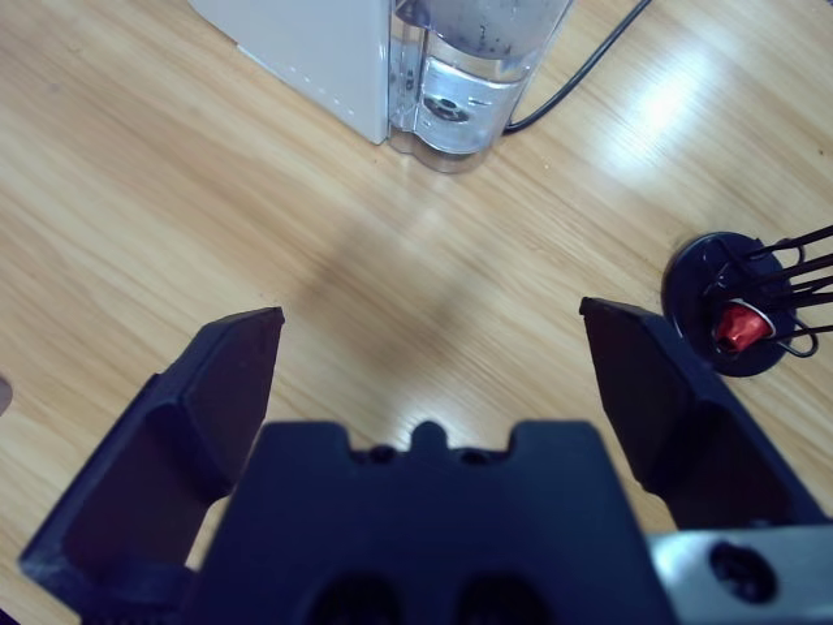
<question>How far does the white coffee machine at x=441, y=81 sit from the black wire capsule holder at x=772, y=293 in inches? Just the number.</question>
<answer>10.6</answer>
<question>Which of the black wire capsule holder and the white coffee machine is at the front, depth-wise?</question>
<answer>white coffee machine</answer>
